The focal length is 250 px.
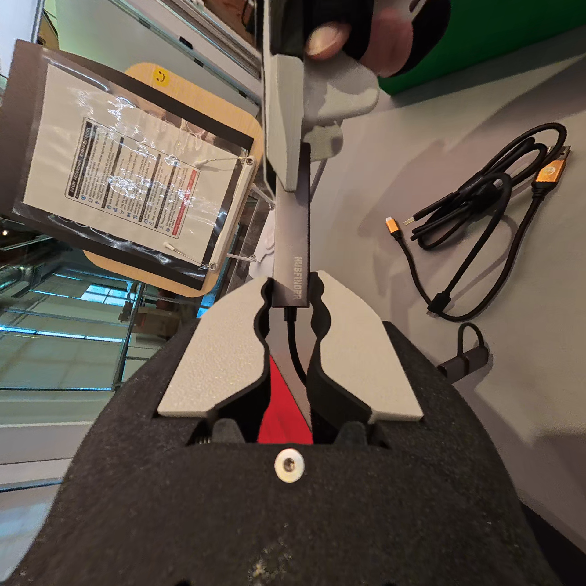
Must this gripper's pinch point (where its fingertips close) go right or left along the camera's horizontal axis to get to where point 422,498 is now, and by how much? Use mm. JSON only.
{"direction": "right", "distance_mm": 25}

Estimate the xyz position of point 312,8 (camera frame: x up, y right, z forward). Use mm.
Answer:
(129, 9, 112)

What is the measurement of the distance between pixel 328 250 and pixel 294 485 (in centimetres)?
38.6

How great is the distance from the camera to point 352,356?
3.11 inches

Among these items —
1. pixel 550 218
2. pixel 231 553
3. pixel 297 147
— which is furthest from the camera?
pixel 550 218

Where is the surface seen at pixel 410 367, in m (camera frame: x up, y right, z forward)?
(-0.023, 0.036, 0.075)

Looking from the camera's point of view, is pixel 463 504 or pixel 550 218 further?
pixel 550 218

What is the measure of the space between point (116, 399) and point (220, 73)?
14.937 ft

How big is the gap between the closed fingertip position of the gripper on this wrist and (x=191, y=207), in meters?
0.368

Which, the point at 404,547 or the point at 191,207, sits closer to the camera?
the point at 404,547

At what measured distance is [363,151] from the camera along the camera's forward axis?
15.74 inches

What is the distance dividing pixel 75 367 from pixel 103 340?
94.5 centimetres

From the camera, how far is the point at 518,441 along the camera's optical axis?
7.03 inches

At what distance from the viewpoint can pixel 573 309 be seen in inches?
6.81

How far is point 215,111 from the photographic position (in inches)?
16.20

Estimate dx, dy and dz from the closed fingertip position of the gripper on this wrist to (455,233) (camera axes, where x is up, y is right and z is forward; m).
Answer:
(0.052, 0.167, 0.107)

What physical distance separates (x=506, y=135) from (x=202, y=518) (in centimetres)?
34.7

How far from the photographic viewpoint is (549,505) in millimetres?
160

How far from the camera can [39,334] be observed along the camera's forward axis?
4.249 metres

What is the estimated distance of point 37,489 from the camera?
7.432ft

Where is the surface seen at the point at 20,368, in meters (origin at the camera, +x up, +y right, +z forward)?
(-1.059, -3.822, 3.446)

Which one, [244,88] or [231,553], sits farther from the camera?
[244,88]

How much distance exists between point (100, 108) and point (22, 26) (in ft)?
12.948

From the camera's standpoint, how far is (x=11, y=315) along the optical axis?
4410 mm

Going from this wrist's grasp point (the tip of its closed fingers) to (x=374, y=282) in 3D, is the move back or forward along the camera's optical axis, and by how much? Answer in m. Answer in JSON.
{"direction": "forward", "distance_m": 0.175}

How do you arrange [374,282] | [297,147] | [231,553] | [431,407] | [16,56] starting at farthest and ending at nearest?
[16,56] > [374,282] > [297,147] > [431,407] > [231,553]

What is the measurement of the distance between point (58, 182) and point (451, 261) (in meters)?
0.570
